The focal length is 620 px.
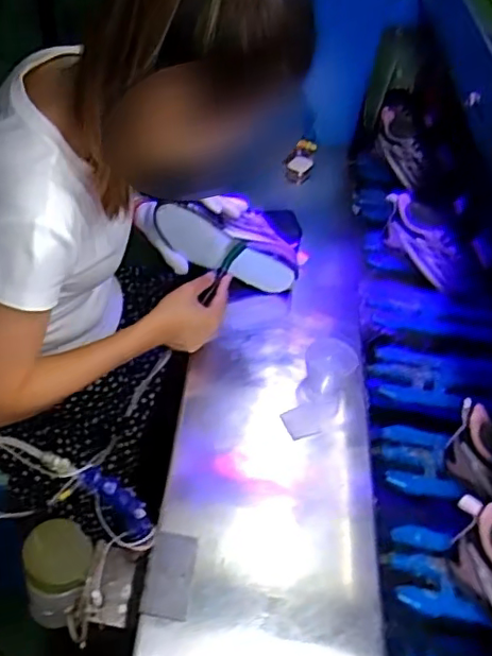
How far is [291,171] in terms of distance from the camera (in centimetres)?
110.5

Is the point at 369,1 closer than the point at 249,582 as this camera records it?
No

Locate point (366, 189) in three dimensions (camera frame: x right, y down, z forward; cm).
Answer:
(21.2, -25.0, 113.4)

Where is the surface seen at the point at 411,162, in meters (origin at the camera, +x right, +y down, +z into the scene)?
(0.286, -0.290, 1.111)

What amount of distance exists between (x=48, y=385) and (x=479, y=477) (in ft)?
1.65

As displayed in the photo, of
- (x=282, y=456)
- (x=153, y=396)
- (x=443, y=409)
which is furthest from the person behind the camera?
(x=153, y=396)

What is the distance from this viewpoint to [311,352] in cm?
82.4

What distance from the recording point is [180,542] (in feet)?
2.13

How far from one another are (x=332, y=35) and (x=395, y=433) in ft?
2.14

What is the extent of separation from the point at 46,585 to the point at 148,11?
0.55 m

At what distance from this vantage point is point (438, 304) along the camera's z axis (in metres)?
0.96

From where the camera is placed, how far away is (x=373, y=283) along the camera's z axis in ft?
3.31

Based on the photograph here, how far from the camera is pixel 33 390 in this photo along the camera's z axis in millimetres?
682

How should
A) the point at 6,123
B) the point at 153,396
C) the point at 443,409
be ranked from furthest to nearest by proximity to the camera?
the point at 153,396 > the point at 443,409 > the point at 6,123

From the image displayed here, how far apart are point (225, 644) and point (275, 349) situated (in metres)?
0.37

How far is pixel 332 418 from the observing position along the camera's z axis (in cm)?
77.0

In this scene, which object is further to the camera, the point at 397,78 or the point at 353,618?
the point at 397,78

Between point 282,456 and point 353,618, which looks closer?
point 353,618

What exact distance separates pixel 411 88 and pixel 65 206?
2.383 feet

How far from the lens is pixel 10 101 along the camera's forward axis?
0.59 metres

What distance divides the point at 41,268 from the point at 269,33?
11.71 inches

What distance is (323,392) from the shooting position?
0.79 meters

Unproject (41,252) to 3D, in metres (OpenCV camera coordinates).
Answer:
(-0.198, -0.074, 0.576)
